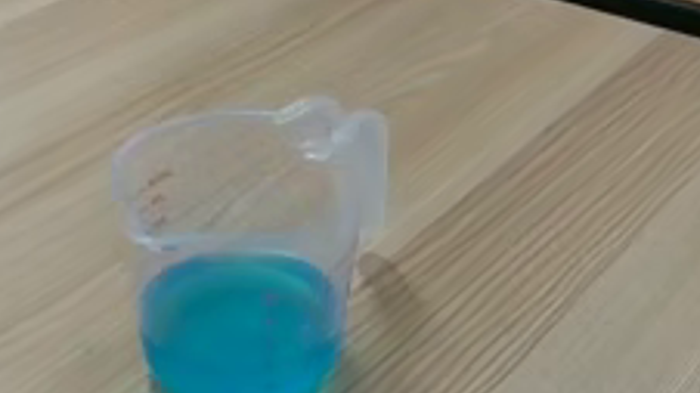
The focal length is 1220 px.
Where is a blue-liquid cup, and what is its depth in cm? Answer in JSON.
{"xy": [252, 205], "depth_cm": 48.1}
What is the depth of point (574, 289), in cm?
52.0
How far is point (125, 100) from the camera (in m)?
0.661
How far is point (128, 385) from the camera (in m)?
0.459
